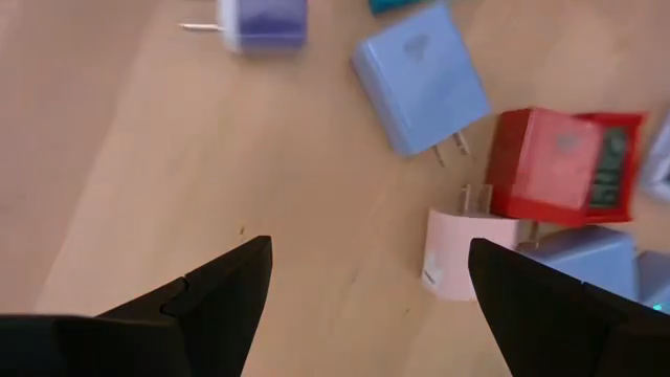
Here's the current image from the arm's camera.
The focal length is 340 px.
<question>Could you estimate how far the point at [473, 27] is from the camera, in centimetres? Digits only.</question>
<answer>17.4</answer>
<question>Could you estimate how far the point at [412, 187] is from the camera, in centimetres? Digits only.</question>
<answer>18.0</answer>
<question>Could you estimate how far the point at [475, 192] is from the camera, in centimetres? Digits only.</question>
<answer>18.7</answer>
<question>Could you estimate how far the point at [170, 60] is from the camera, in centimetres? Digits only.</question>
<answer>15.1</answer>
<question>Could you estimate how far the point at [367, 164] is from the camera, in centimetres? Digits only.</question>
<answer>17.4</answer>
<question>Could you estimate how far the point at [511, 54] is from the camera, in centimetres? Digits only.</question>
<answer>17.9</answer>
